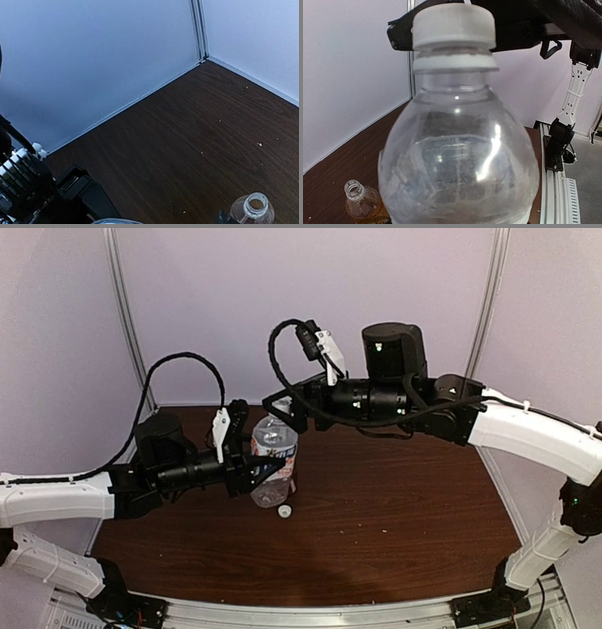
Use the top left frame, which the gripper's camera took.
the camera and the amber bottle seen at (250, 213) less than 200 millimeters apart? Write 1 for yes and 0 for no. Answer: 0
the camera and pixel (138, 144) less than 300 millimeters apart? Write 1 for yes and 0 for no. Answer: 0
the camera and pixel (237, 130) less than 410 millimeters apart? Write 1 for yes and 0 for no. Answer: 0
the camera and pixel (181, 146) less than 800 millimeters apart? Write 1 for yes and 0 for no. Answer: 1
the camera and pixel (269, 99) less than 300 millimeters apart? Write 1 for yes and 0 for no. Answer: 0
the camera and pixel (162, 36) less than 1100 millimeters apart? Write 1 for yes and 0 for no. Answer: 1
